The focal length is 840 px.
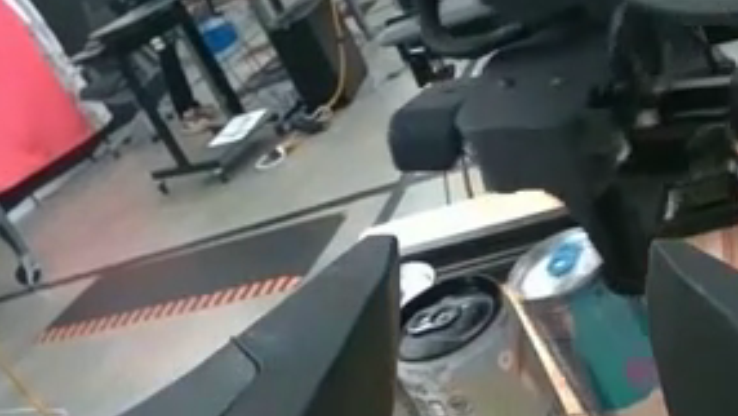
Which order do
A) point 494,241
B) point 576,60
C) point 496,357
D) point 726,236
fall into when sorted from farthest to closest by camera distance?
point 494,241 → point 726,236 → point 496,357 → point 576,60

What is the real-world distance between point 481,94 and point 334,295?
0.214 m

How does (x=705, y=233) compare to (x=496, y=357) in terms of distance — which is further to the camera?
(x=705, y=233)

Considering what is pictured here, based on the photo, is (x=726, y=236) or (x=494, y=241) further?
(x=494, y=241)

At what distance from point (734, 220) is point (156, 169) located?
4.626 metres

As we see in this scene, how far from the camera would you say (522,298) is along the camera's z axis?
1.285 feet

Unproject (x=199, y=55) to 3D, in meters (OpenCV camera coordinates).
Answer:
(-0.932, -0.855, 4.714)

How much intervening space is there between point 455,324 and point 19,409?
3161 millimetres

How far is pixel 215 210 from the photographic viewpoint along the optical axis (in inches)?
162.26

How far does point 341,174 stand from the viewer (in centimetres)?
376.2

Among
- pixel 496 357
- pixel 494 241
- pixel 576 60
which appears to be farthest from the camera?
pixel 494 241

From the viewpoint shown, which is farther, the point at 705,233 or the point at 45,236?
the point at 45,236

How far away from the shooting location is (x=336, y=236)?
126.68 inches

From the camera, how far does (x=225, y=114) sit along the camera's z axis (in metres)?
4.992

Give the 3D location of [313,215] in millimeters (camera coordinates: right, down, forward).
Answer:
(-218, 26, 3491)

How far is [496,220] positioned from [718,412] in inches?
30.12

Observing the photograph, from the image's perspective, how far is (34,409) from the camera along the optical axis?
10.238 feet

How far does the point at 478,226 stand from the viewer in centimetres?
84.9

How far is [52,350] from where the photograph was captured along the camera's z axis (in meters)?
3.552

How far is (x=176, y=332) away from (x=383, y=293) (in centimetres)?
316.4

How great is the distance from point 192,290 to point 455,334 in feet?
10.389

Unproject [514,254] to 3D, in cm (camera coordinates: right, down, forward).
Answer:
(13.6, 4.2, 77.3)

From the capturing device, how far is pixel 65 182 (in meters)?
5.804
